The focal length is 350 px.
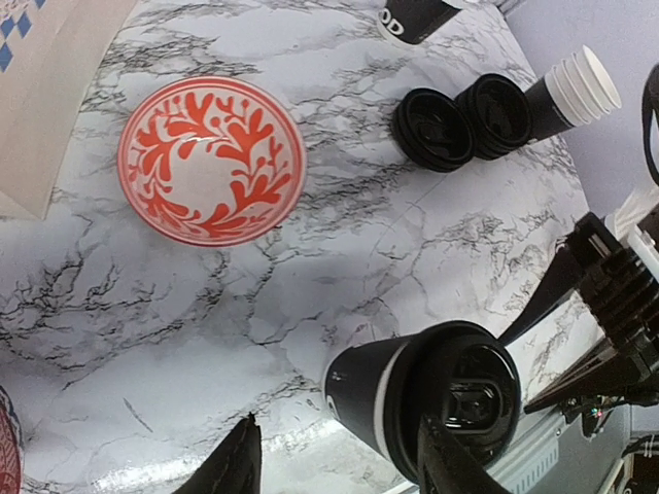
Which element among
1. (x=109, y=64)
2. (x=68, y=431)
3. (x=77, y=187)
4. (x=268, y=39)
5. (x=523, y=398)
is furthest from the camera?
(x=523, y=398)

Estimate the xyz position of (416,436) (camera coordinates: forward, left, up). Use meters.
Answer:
(0.132, -0.034, -0.078)

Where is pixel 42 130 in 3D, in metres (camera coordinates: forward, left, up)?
(0.189, 0.225, 0.095)

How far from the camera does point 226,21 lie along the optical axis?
0.911ft

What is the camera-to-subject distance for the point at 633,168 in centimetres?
46.6

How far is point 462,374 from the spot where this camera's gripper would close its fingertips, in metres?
0.079

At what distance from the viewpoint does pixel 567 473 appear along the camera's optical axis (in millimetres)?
359

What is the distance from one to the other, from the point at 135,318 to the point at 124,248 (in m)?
0.048

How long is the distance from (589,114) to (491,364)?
0.363 metres

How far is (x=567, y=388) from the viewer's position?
0.155m

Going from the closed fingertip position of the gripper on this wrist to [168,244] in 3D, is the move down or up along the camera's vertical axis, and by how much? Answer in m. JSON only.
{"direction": "up", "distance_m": 0.060}

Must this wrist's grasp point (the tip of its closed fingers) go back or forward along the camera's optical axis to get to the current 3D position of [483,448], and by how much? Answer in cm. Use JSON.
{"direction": "forward", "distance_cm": 4.8}

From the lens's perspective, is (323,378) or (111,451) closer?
(111,451)

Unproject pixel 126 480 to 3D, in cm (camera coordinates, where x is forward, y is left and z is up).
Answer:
(17.0, 14.1, -15.1)

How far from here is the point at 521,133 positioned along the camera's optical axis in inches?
13.41

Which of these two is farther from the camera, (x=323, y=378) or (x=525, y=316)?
(x=323, y=378)

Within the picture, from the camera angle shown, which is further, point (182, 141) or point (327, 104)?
point (327, 104)

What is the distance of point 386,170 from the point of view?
314mm

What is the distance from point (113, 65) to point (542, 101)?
0.469 metres

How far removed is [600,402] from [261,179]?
0.578 metres

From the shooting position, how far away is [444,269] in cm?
31.8

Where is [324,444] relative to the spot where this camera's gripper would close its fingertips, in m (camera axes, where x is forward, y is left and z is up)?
(0.141, 0.010, -0.089)

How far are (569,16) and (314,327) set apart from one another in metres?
0.797

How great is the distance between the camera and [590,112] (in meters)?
0.320

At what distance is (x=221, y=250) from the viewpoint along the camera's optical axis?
0.235 metres

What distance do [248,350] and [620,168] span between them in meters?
0.685

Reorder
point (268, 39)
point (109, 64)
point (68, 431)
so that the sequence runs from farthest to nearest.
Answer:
point (268, 39), point (109, 64), point (68, 431)
